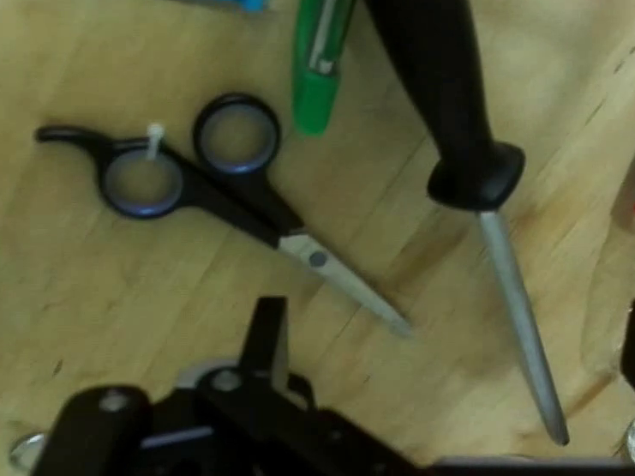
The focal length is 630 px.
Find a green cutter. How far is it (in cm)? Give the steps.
Pixel: (320, 61)
Endpoints: (293, 32), (343, 41)
Apparent span = √((343 - 293)² + (41 - 32)²) = 51 px
Real span ≈ 1.6 cm
Distance = focal length · real span / apparent span = 630 · 1.6 / 51 = 19.8 cm
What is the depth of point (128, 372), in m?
0.26
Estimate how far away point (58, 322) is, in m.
0.23
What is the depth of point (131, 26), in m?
0.18
